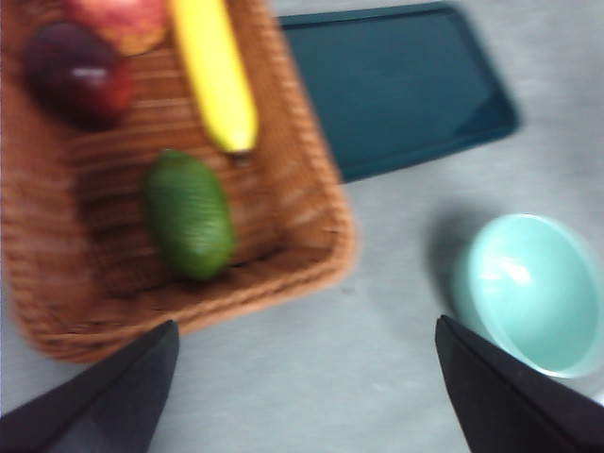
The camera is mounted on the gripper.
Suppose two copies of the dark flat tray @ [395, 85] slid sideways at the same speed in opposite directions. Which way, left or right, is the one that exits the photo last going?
Left.
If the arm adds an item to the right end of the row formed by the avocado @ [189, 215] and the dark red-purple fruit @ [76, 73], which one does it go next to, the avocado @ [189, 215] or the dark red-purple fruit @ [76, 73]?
The avocado.
